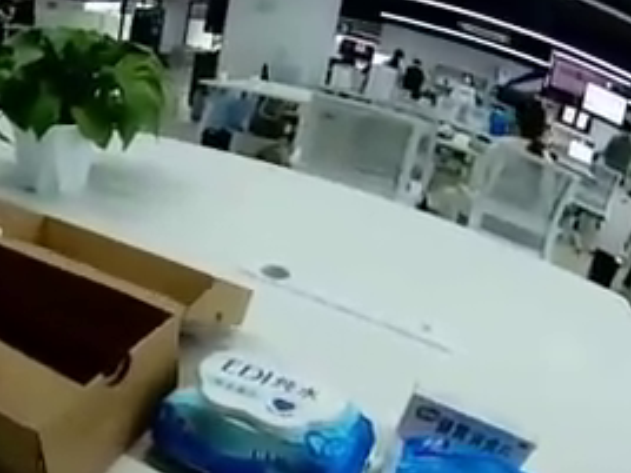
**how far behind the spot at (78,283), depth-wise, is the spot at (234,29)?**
506.6cm

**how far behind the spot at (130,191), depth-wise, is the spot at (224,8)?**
476.6cm

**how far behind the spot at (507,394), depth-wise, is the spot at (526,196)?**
183.6cm

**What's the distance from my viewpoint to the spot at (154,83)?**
81.1cm

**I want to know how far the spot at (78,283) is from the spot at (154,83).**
54.1cm

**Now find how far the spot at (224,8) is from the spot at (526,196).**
466.9cm

